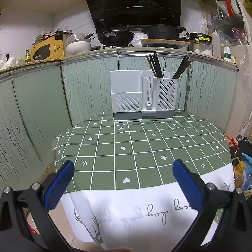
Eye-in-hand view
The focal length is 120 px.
- distance camera the chopsticks at <155, 65>
[A] 32.8 centimetres
[B] 68.5 centimetres
- [A] 32.8 centimetres
- How do the holder at <143, 97> and the tabletop at <138, 143> compare, which is closer to the camera?
[A] the holder
[B] the tabletop
- [B] the tabletop
- Work out how far the holder at <143, 97> is from the chopsticks at <155, 65>.
[A] 57.9 centimetres
[B] 26.4 centimetres
[C] 5.5 centimetres
[D] 12.1 centimetres
- [D] 12.1 centimetres
- How far back from the lens is the spot at pixel <91, 193>?
[A] 11.9 centimetres
[B] 7.2 centimetres
[C] 19.6 centimetres
- [C] 19.6 centimetres
- How far from the camera would you say the spot at pixel <114, 41> is?
[A] 80.1 centimetres
[B] 41.6 centimetres
[C] 154.1 centimetres
[D] 21.6 centimetres
- [A] 80.1 centimetres
- Which is farther out, the spot at pixel <147, 116> or the spot at pixel <179, 106>?
[A] the spot at pixel <147, 116>
[B] the spot at pixel <179, 106>
- [B] the spot at pixel <179, 106>
